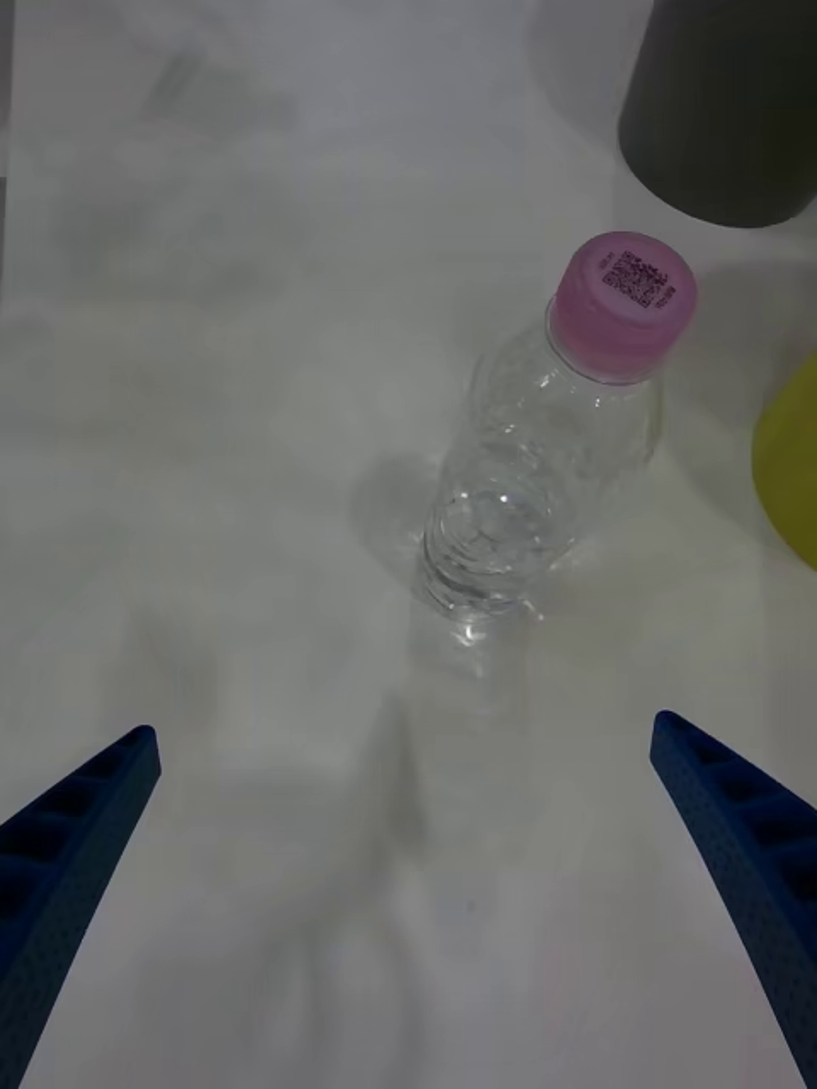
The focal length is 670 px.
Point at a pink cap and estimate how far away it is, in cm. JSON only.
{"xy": [620, 303], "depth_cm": 15.5}
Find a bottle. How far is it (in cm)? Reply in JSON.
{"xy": [540, 439], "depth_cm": 19.7}
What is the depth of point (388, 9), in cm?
52.0
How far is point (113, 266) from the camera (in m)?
0.401
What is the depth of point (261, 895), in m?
0.293
